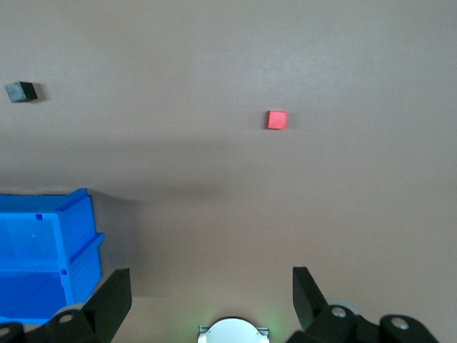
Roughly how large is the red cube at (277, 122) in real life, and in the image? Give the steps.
Actual size ≈ 3.7 cm
Opposite edges: (277, 111), (277, 129)
Size in the image = 129 − 111 = 18 px
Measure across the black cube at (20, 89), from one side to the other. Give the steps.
Actual size ≈ 4.0 cm
Opposite edges: (18, 81), (23, 101)
Size in the image = √((23 − 18)² + (101 − 81)²) = 21 px
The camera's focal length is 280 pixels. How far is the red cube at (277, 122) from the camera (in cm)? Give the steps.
Distance = focal length × actual size ÷ size in the image = 280 × 3.7 ÷ 18 = 57.6 cm
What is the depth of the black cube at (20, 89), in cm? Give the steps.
Distance = focal length × actual size ÷ size in the image = 280 × 4.0 ÷ 21 = 53.3 cm
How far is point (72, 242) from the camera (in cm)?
56.7
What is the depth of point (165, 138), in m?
0.610
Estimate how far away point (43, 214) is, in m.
0.507
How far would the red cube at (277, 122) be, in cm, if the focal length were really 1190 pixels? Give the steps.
Distance = focal length × actual size ÷ size in the image = 1190 × 3.7 ÷ 18 = 244.6 cm
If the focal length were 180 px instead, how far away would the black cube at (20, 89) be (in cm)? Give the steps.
Distance = focal length × actual size ÷ size in the image = 180 × 4.0 ÷ 21 = 34.3 cm
